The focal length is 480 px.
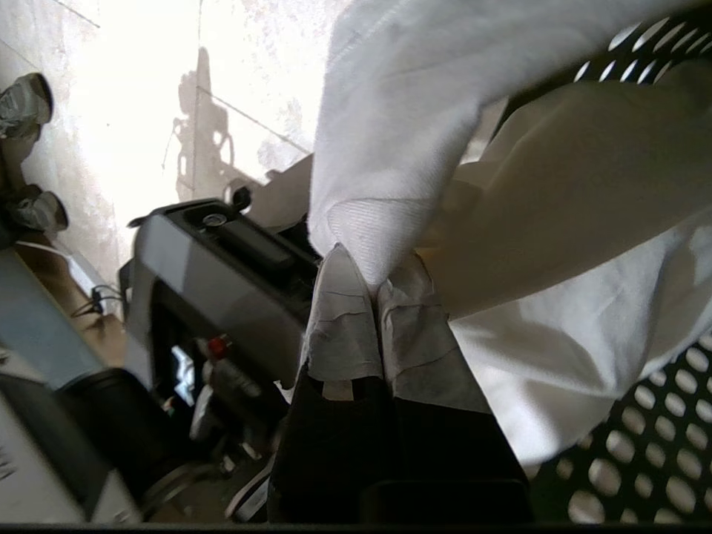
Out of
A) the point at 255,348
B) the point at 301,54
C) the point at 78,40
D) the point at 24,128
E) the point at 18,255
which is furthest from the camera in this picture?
the point at 18,255

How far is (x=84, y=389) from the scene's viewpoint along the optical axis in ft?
1.692

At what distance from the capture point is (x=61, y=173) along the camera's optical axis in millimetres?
1365

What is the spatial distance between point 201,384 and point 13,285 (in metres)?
1.107

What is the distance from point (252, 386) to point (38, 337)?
1.143m

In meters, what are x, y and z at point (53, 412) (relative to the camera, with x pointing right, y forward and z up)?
(-0.290, 0.448, -0.140)

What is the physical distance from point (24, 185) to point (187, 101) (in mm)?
1108

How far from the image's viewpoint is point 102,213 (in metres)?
1.292

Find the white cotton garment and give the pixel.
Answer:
(400, 149)

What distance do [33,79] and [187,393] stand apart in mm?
983

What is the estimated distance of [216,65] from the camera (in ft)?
2.596

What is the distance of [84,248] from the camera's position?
1465mm

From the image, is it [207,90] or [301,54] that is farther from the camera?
[207,90]

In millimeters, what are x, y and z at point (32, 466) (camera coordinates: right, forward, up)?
(-270, 388, -167)

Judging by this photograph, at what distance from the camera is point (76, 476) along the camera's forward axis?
1.299 ft

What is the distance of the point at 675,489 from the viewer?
345 millimetres

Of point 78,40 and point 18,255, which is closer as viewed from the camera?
point 78,40

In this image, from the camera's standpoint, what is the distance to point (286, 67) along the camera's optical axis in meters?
0.696
